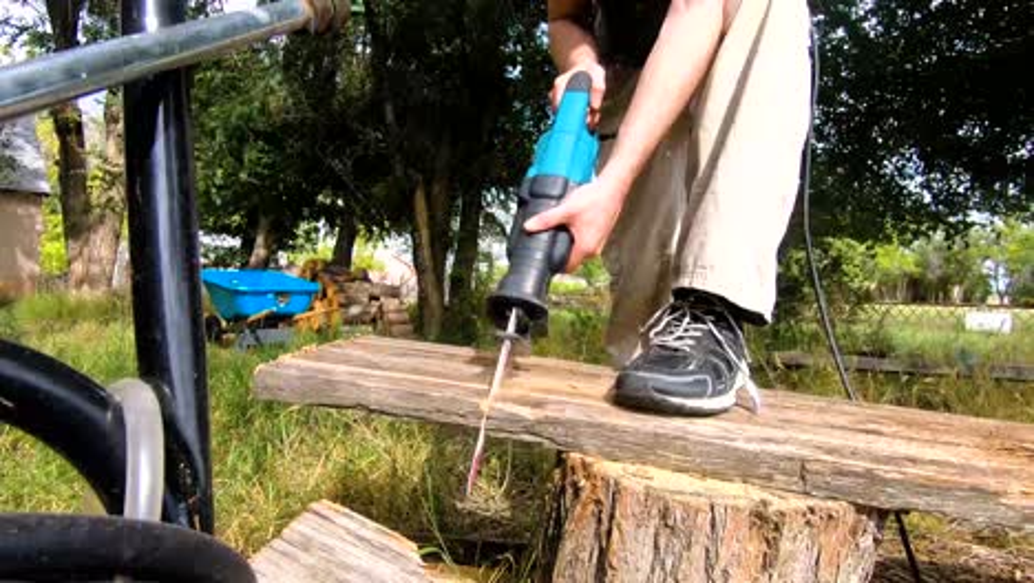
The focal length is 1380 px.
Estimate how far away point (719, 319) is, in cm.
178.4
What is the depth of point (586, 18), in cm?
210.0
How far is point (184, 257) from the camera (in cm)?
114.1
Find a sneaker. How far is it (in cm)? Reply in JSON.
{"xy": [688, 361], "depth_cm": 169.2}
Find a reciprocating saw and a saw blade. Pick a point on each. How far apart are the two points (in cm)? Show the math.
Reciprocating saw: pixel (542, 246), depth ≈ 170.0 cm
Saw blade: pixel (491, 396), depth ≈ 169.3 cm
Gap across the image ≈ 19.5 cm
Depth gap = 170.0 - 169.3 = 0.7 cm
Straight-line distance = sqrt(gap across the image^2 + depth gap^2) = sqrt(19.5^2 + 0.7^2) = 19.5 cm
